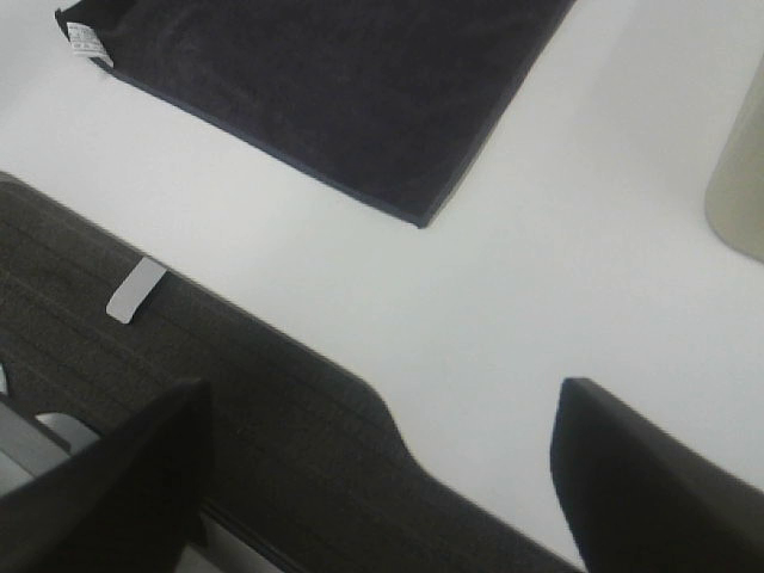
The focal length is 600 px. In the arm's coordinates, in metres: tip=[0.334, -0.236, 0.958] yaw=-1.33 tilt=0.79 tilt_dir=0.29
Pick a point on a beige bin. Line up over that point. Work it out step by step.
Beige bin: pixel (740, 179)
Spot straight below the gripper: (394, 523)
Offset right in the picture ≈ 0.188 m
Offset up in the picture ≈ 0.153 m
Picture right, in the arm's axes = (cos(yaw), sin(yaw)) = (cos(-1.33), sin(-1.33)) = (0.238, -0.971)
Picture up, in the arm's axes = (-sin(yaw), cos(yaw)) = (0.971, 0.238)
Move = offset right · picture right + offset up · picture up = 0.188 · (0.238, -0.971) + 0.153 · (0.971, 0.238) = (0.193, -0.146) m
Target = tip + move = (0.334, -0.236) + (0.193, -0.146) = (0.527, -0.382) m
Distance to move = √(0.193² + (-0.146)²) = 0.242 m
Already lined up (within 0.02 m)? 0.242 ≥ 0.02, so no
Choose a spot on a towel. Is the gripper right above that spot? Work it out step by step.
Towel: pixel (324, 84)
Spot straight below the gripper: (394, 523)
Offset right in the picture ≈ -0.046 m
Offset up in the picture ≈ 0.275 m
Picture right, in the arm's axes = (cos(yaw), sin(yaw)) = (cos(-1.33), sin(-1.33)) = (0.238, -0.971)
Picture up, in the arm's axes = (-sin(yaw), cos(yaw)) = (0.971, 0.238)
Move = offset right · picture right + offset up · picture up = -0.046 · (0.238, -0.971) + 0.275 · (0.971, 0.238) = (0.256, 0.110) m
Target = tip + move = (0.334, -0.236) + (0.256, 0.110) = (0.590, -0.126) m
Distance to move = √(0.256² + 0.110²) = 0.279 m
Lined up (within 0.02 m)? 0.279 ≥ 0.02, so no
